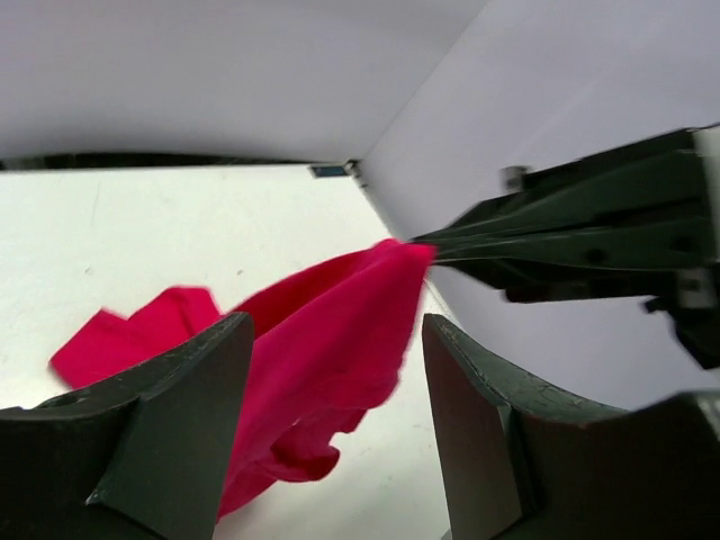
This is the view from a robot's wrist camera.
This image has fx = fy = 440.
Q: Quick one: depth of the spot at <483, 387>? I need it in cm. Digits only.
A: 8.5
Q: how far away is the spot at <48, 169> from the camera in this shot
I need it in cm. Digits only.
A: 63.2
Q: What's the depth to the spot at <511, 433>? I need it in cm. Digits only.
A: 6.7
